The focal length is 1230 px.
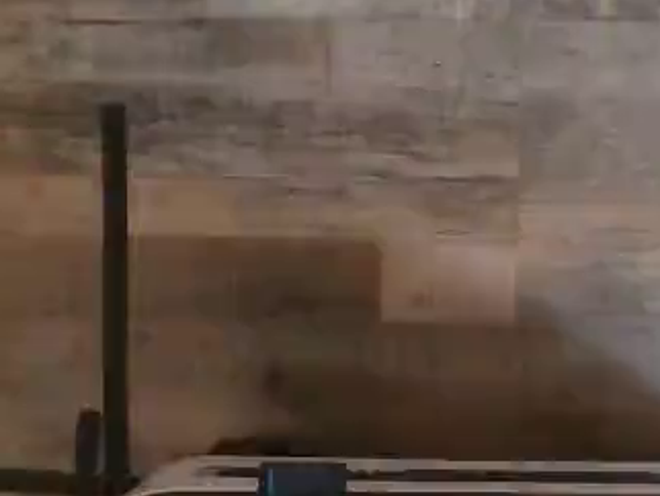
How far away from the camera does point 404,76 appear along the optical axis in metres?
0.96

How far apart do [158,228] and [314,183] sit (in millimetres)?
128

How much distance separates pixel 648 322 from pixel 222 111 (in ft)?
1.22

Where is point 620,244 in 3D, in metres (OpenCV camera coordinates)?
(0.225, -0.002, 0.944)

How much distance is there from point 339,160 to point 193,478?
360 mm

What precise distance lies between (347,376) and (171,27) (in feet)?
1.00

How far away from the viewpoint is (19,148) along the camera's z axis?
3.269 ft

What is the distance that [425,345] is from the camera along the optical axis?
37.93 inches

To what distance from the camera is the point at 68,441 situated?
998mm

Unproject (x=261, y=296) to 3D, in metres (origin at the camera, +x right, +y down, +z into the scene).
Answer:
(-0.054, 0.038, 0.978)

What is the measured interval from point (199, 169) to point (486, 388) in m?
0.28

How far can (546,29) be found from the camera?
3.109ft

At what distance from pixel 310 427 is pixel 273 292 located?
110 millimetres

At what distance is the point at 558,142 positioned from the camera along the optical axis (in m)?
0.95

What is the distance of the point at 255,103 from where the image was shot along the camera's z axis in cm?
97.5

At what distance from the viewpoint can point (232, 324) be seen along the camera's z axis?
982 millimetres

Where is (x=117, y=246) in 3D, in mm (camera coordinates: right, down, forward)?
(-166, -1, 990)

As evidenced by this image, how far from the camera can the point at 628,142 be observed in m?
0.94
